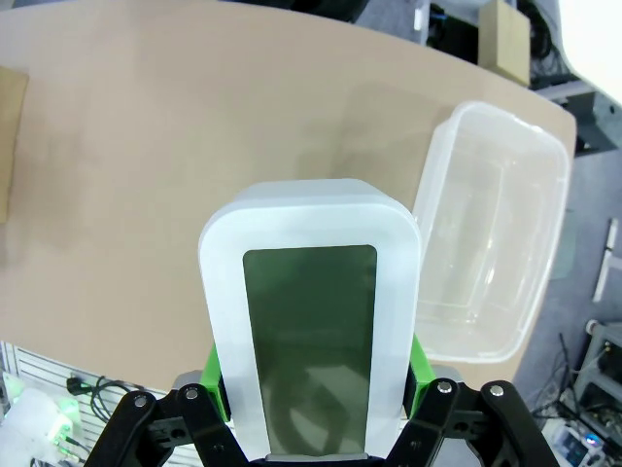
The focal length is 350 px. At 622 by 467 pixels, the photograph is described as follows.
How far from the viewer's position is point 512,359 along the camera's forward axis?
1.889 feet

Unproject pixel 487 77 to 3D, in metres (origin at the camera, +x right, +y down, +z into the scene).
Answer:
(0.278, -0.258, 0.471)

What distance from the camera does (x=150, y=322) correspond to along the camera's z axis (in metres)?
0.48

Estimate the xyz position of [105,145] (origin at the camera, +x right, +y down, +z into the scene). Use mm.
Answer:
(-289, -134, 429)

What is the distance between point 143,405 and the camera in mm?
93

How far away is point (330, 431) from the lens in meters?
0.12

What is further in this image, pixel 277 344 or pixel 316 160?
pixel 316 160

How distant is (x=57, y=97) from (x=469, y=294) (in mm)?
716

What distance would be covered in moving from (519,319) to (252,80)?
0.51 m

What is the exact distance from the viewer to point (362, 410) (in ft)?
0.39

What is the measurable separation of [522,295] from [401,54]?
0.39m

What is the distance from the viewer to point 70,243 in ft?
1.47

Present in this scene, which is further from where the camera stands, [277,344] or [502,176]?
[502,176]

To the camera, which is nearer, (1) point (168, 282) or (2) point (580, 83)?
(1) point (168, 282)

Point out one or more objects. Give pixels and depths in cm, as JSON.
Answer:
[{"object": "unwrapped clock", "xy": [309, 332], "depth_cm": 10.6}]

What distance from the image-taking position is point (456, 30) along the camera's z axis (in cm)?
123.5

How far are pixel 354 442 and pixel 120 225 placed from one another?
0.45 meters

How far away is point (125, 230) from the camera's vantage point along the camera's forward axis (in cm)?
45.5
